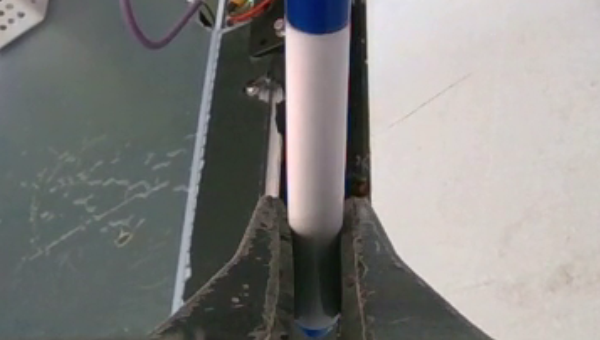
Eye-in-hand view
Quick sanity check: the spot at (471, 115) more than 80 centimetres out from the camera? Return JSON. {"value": false}
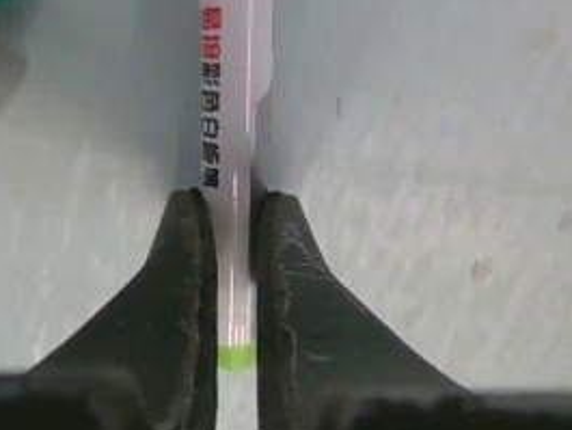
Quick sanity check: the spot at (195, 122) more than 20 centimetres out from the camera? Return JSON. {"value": false}
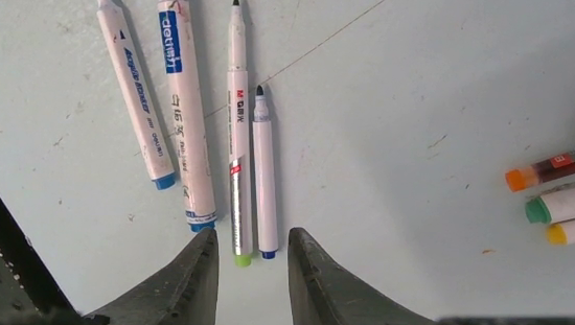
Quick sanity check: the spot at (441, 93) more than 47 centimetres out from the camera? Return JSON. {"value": false}
